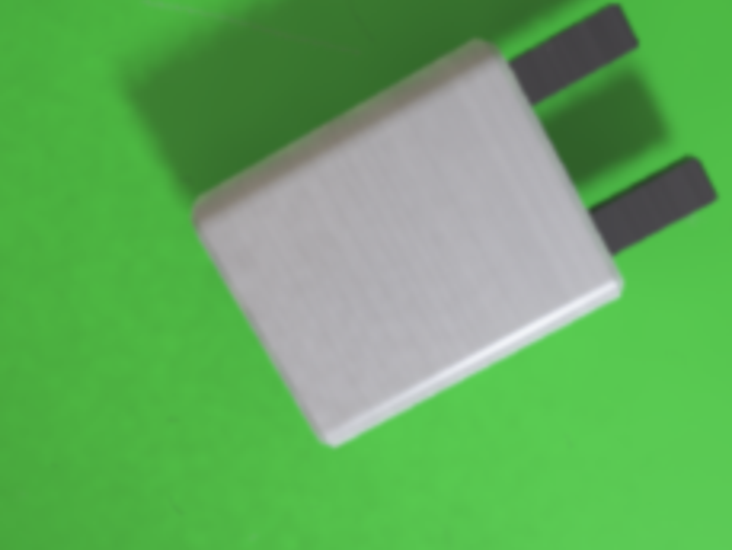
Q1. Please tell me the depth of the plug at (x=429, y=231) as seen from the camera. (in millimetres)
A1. 157 mm

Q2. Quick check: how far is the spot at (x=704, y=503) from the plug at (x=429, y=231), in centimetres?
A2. 6.0 cm

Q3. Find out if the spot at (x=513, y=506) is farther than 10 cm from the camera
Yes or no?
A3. Yes

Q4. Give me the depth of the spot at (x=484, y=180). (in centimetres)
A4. 15.6 cm

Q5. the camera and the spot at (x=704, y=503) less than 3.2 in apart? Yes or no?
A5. No

